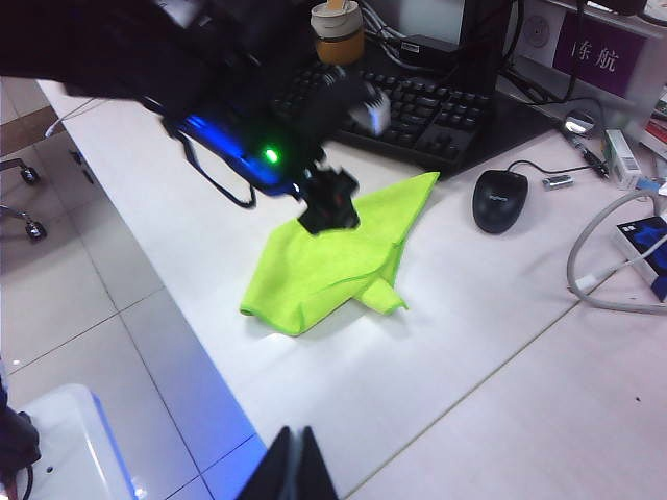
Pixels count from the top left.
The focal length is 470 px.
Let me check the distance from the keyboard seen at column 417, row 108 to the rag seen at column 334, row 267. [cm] It's about 29 centimetres.
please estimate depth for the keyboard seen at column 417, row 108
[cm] Roughly 69 centimetres from the viewpoint.
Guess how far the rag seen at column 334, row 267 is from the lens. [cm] Looks like 55 centimetres.
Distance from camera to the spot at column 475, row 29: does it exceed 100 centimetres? No
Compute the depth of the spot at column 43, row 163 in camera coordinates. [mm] Looks like 2164 millimetres.
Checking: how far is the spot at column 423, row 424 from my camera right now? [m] I'd say 0.43 metres.
